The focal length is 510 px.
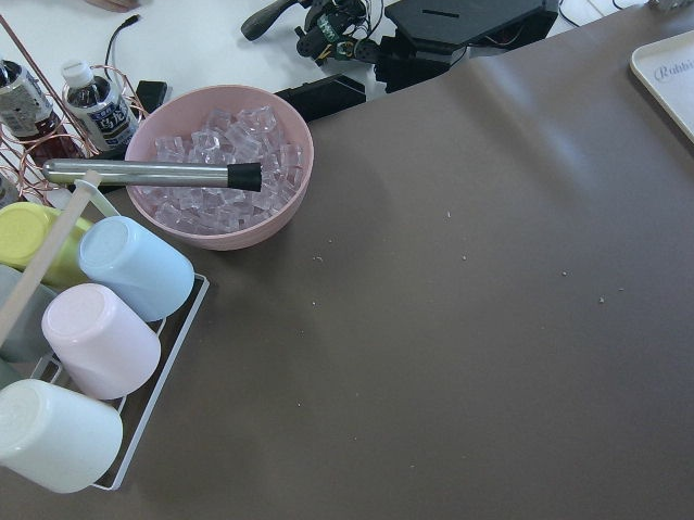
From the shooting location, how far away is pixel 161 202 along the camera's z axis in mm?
564

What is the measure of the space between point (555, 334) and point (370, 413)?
8.72 inches

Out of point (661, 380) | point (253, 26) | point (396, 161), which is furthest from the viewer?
point (253, 26)

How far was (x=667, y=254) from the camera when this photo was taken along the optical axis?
0.596 meters

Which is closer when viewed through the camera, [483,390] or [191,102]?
[483,390]

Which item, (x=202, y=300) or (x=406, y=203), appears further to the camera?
(x=406, y=203)

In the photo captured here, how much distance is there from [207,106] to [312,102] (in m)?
0.149

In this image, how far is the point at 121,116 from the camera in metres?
0.628

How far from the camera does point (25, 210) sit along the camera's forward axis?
1.436 feet

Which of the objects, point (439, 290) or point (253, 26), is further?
point (253, 26)

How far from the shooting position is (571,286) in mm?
582

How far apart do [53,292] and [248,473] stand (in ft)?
0.837

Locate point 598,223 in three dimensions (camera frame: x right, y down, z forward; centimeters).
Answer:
(30.8, -4.5, 61.6)

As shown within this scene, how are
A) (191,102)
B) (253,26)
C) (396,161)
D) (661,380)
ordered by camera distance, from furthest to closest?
1. (253,26)
2. (396,161)
3. (191,102)
4. (661,380)

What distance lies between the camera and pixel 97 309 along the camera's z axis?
0.404 meters

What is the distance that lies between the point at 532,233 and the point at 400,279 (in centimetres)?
17.3

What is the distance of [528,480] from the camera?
1.618ft

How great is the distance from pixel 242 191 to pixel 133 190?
115 mm

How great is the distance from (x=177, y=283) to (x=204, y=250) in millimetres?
142

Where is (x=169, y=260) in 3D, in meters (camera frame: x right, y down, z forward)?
(-0.163, 0.000, 0.465)

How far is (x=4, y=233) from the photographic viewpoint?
431 mm

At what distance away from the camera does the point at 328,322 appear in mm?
569

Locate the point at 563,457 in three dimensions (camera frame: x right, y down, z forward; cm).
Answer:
(21.6, 19.7, 50.2)
